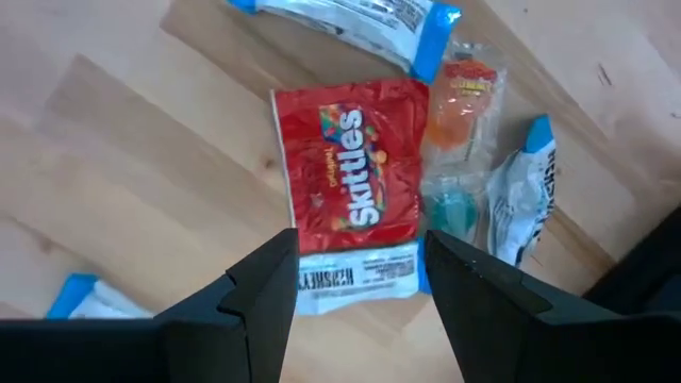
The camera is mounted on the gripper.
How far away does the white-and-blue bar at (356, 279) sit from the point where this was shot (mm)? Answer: 185 millimetres.
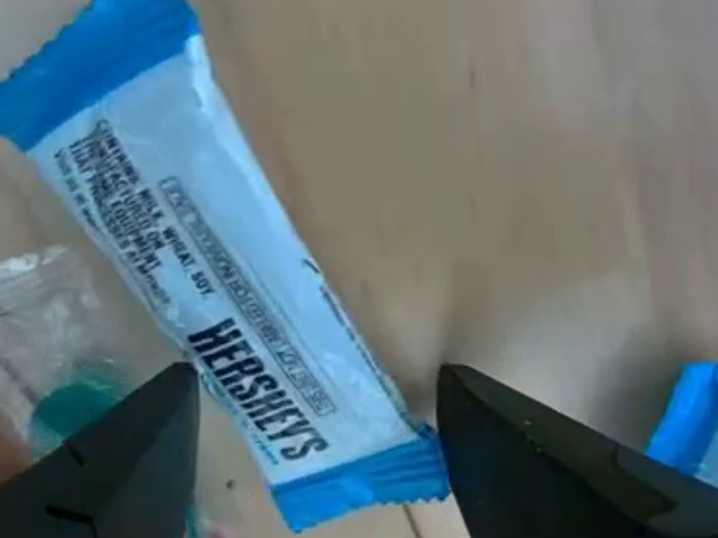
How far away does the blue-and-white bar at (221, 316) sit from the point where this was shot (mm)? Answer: 101 millimetres.
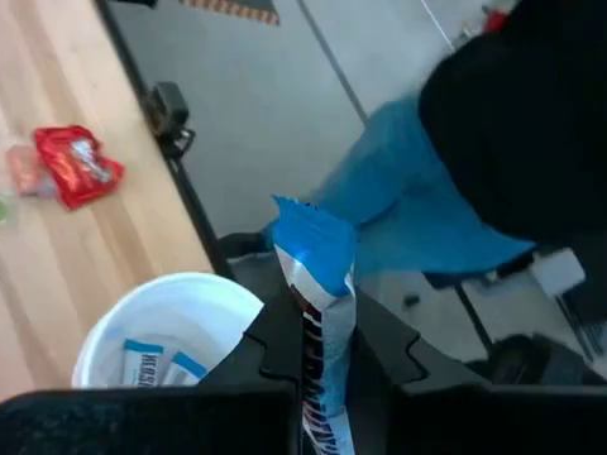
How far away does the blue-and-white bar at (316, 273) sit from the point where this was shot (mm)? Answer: 82 millimetres.
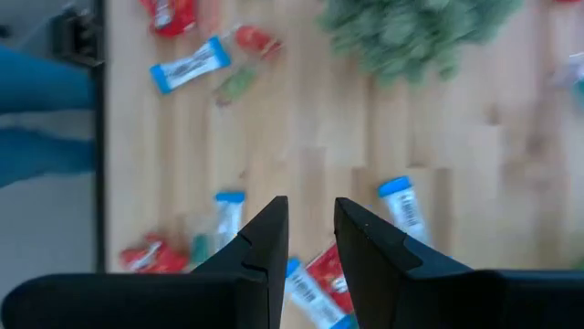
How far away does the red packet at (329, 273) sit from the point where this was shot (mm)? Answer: 325 millimetres.
